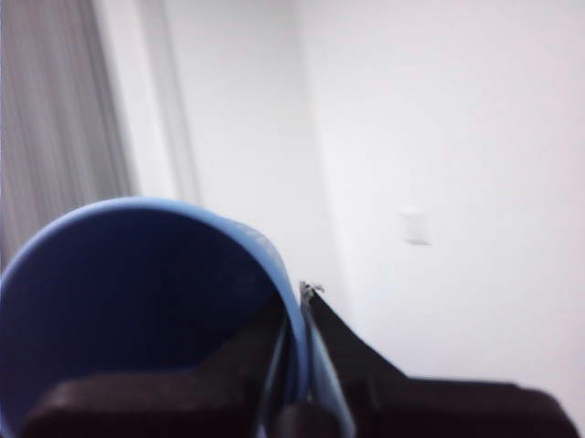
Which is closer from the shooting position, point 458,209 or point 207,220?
point 207,220

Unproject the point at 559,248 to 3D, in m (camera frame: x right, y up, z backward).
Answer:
(0.513, -0.061, -0.818)

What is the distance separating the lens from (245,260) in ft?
0.632

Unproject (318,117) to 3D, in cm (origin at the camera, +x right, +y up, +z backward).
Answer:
(6.1, 32.7, -133.7)

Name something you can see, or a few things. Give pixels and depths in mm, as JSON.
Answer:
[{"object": "blue cup", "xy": [138, 302], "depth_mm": 166}]

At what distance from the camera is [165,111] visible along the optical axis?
3.881 feet

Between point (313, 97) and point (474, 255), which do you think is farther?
point (313, 97)

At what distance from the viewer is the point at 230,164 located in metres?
1.244

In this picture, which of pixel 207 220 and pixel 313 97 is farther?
pixel 313 97

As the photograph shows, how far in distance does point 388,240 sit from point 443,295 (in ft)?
0.712

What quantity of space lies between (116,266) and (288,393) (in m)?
0.081

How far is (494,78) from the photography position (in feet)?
2.850

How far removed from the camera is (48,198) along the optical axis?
3.850 feet

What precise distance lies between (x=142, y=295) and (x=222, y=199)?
1093 millimetres

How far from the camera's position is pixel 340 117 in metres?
1.259

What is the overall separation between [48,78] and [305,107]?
2.375 ft

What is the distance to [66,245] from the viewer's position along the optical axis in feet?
0.420

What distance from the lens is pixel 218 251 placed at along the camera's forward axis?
19.3 cm
